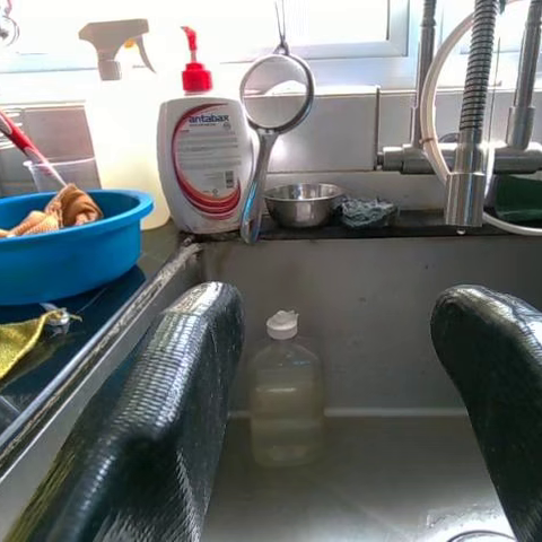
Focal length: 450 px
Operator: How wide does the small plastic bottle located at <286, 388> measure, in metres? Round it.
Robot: 0.08 metres
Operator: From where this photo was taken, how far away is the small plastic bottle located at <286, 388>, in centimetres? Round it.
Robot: 46 centimetres
